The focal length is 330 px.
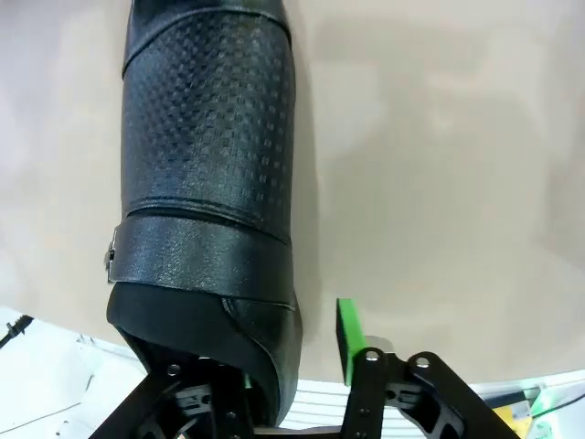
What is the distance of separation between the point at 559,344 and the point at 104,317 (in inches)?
14.91

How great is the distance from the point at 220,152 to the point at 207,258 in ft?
0.126

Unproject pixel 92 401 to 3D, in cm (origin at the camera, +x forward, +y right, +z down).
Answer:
(43.2, -33.6, 29.6)

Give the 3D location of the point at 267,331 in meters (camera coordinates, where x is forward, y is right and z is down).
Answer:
(0.101, -0.008, 0.033)

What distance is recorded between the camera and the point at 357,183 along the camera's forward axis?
0.162 m

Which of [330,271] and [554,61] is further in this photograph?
[330,271]

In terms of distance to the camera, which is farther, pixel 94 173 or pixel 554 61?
pixel 94 173

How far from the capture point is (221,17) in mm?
110

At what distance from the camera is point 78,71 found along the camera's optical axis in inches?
6.38

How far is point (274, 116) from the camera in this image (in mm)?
120

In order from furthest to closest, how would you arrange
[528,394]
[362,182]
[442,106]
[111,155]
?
[528,394], [111,155], [362,182], [442,106]

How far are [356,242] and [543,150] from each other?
114 mm

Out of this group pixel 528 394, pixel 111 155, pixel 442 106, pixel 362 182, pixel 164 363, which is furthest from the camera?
pixel 528 394

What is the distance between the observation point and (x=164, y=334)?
0.283 ft

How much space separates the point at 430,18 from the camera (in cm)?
11.9

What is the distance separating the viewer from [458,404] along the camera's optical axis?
2.99 inches

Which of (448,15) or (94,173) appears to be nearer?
(448,15)

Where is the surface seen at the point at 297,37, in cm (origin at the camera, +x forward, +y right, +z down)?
(13.6, 0.3, -8.7)

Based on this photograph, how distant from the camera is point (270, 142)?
11.8 centimetres

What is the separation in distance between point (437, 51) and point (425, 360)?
129 millimetres

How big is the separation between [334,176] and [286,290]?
2.88 inches

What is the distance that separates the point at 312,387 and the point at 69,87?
45.9 centimetres

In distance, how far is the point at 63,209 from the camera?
21.3cm
